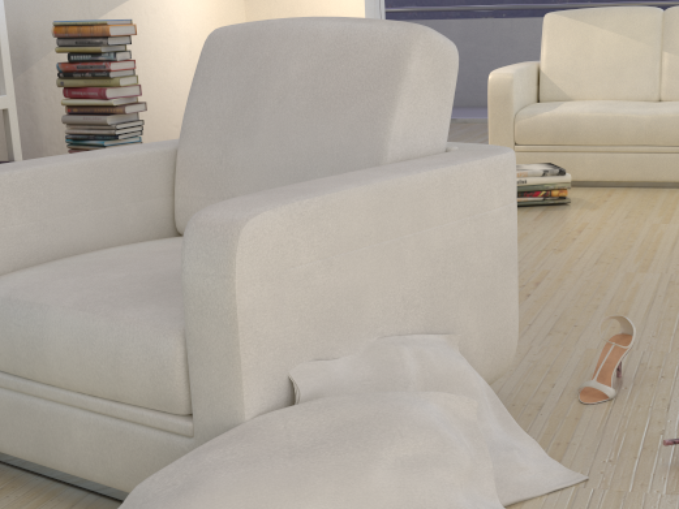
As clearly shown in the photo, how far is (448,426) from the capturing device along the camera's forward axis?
1921mm

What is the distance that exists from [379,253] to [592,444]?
2.05ft

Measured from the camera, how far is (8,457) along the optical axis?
2395 millimetres

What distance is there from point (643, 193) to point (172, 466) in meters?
3.96

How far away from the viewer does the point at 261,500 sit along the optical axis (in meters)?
1.73

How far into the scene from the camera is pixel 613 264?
12.8 ft

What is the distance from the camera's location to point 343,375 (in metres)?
2.01

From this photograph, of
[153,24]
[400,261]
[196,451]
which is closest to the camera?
[196,451]

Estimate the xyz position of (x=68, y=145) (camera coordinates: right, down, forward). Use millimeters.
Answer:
(-1064, -430, 4746)

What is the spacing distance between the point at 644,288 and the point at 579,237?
2.80 ft

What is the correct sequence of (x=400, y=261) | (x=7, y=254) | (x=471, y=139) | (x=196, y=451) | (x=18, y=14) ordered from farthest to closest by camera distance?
(x=471, y=139) > (x=18, y=14) > (x=7, y=254) > (x=400, y=261) > (x=196, y=451)

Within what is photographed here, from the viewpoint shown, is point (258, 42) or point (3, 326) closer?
point (3, 326)

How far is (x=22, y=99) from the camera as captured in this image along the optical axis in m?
4.78

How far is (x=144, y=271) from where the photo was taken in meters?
2.28

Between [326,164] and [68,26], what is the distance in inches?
97.1

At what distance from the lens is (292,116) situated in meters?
2.49

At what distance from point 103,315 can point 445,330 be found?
652 mm

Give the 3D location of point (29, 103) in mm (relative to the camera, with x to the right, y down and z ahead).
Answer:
(-1228, -600, 4814)

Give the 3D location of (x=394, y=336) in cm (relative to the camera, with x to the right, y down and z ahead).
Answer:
(10, 15, 214)

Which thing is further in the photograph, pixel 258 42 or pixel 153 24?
pixel 153 24

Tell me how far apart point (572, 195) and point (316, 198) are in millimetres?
3604

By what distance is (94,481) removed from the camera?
218 centimetres

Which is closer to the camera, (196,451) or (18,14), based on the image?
(196,451)
